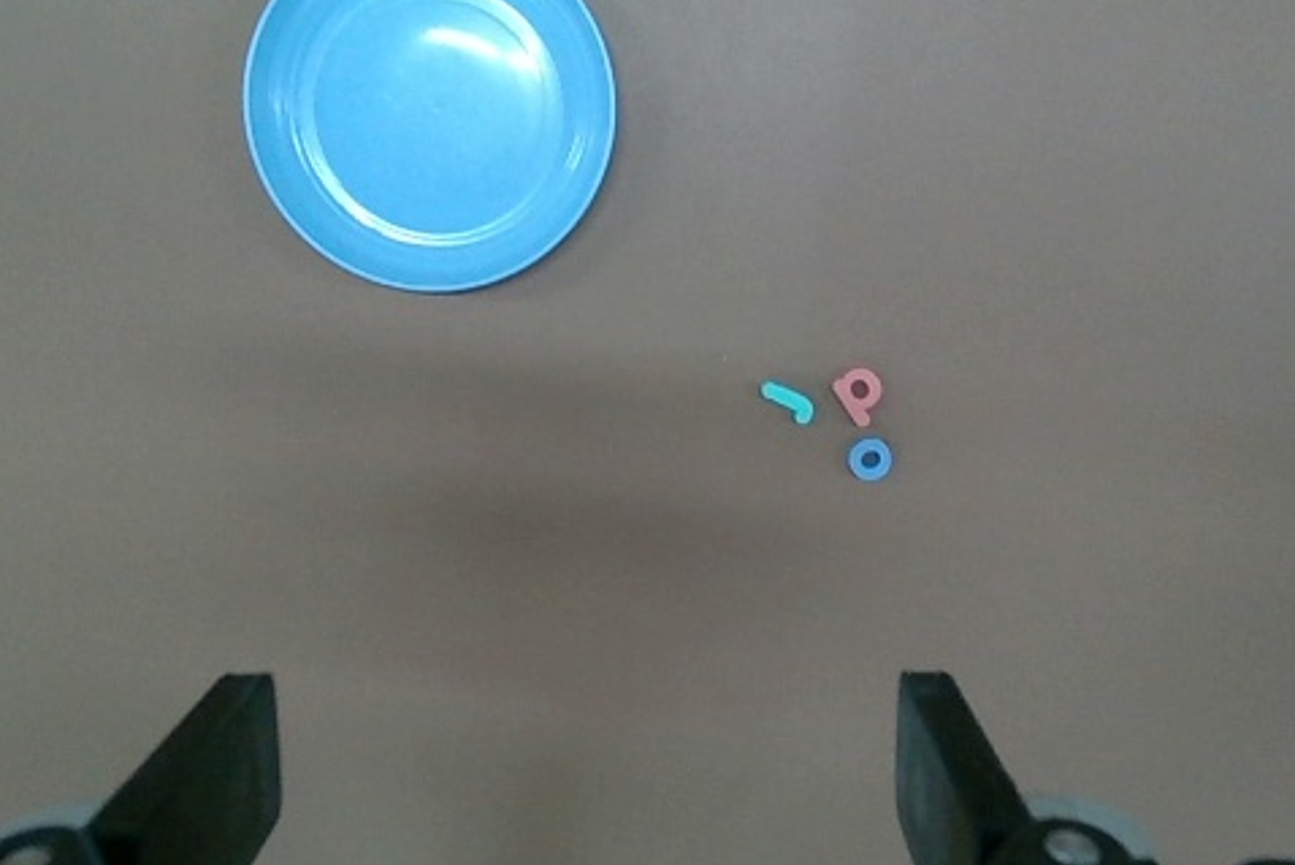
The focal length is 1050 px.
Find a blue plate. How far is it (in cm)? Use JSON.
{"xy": [426, 79], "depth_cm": 58.2}
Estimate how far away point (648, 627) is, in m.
0.631
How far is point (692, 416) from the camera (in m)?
0.614
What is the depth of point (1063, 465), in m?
0.622
